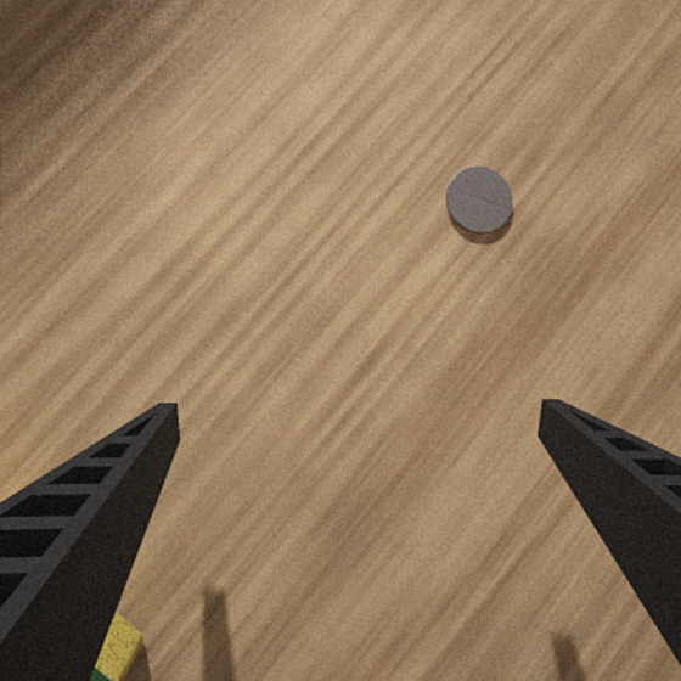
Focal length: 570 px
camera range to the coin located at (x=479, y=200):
7.9 inches.
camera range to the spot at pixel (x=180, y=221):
7.4 inches.
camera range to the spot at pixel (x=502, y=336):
7.8 inches.
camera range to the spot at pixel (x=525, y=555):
7.6 inches.
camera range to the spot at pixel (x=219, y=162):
7.6 inches.
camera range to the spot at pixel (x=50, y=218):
7.2 inches.
